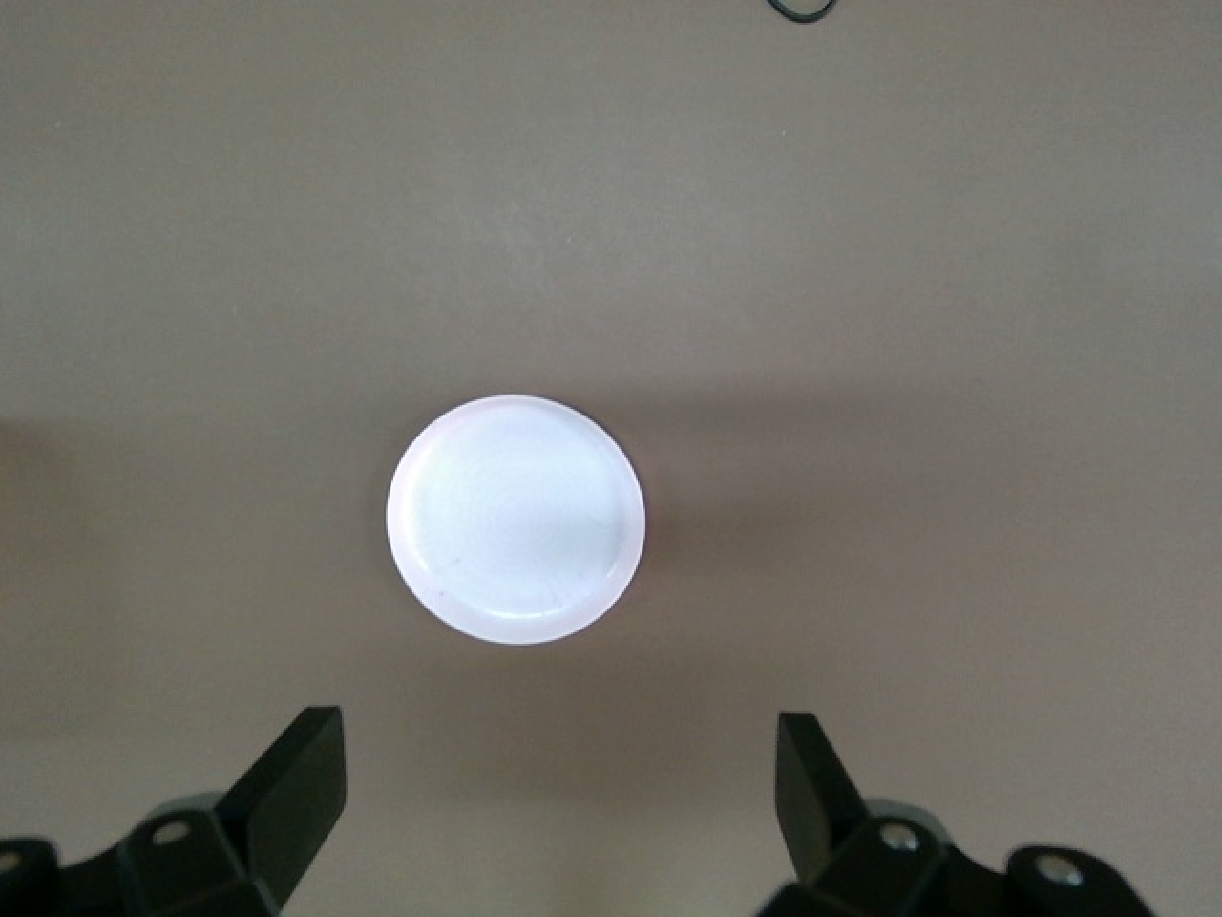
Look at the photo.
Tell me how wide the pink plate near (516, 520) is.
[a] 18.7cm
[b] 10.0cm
a
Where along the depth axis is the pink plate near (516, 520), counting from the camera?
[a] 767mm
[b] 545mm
b
